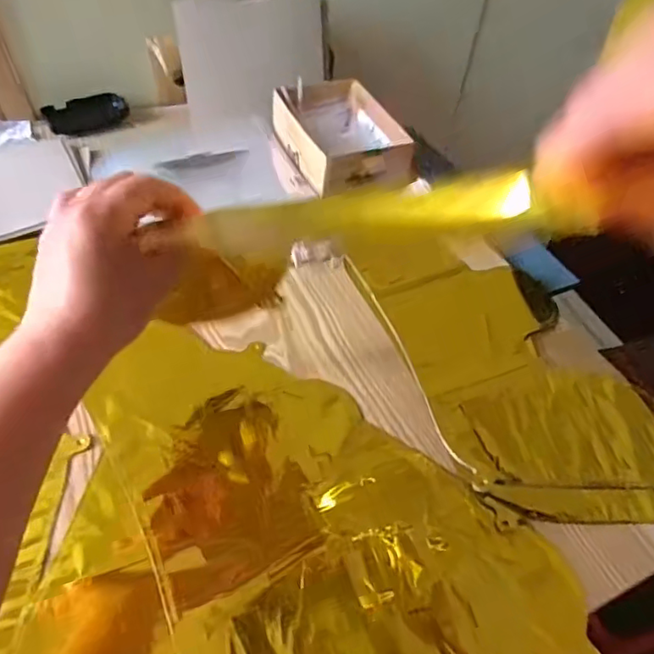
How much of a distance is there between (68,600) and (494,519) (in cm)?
30.6

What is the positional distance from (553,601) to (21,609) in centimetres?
35.7

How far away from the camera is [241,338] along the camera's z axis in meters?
0.539

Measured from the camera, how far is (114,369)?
49.5cm

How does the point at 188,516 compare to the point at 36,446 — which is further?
the point at 188,516

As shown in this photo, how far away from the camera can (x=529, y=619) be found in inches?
15.27

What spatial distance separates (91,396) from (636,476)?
460mm

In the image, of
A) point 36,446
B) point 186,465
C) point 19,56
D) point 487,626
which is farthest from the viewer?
point 19,56

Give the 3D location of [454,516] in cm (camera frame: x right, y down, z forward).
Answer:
(9.8, 14.5, 43.3)

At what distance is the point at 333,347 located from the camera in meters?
0.541

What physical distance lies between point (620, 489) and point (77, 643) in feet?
1.356

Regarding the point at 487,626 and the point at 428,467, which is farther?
the point at 428,467

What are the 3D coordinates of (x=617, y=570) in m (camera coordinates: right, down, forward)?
(0.213, 0.178, 0.414)

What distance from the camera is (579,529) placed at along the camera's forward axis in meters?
0.436

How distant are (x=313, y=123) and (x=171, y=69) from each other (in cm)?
21.5

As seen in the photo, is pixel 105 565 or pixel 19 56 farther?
pixel 19 56

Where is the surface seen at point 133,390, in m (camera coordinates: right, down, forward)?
(-0.167, 0.055, 0.483)

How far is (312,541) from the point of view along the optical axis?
0.417 metres

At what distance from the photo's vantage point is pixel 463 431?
18.99 inches

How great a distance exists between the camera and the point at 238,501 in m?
0.431

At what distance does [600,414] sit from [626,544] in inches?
4.36

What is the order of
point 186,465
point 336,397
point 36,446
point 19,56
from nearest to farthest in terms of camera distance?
point 36,446, point 186,465, point 336,397, point 19,56

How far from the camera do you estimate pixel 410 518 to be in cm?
43.0
